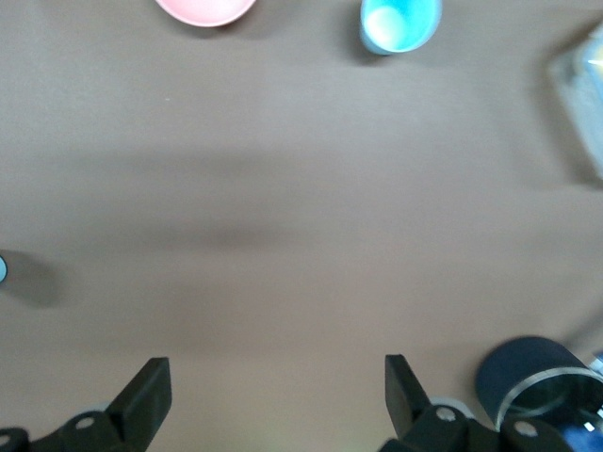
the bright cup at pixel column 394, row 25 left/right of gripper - right
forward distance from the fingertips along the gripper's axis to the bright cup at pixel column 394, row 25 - 0.31 m
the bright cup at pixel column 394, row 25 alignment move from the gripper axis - 0.12 m to the right and 0.27 m up
